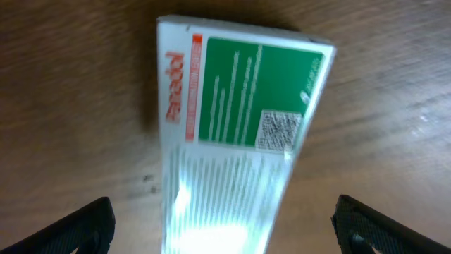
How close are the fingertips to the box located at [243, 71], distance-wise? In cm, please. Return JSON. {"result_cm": 5.7}
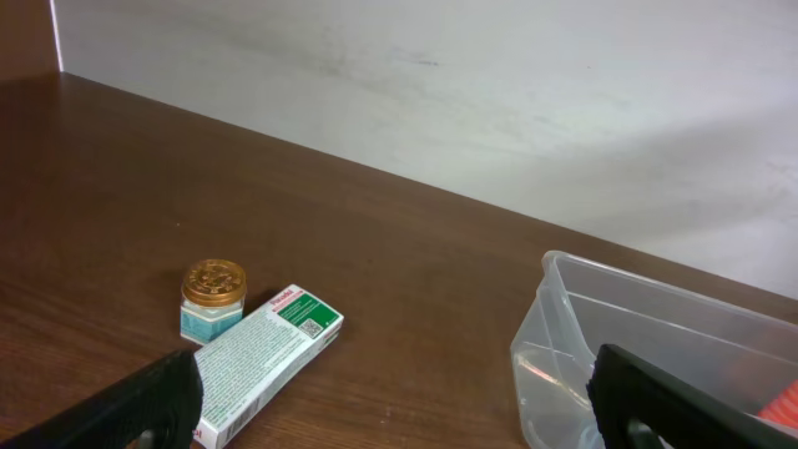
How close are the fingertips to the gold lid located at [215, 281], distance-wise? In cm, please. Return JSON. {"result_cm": 20.9}
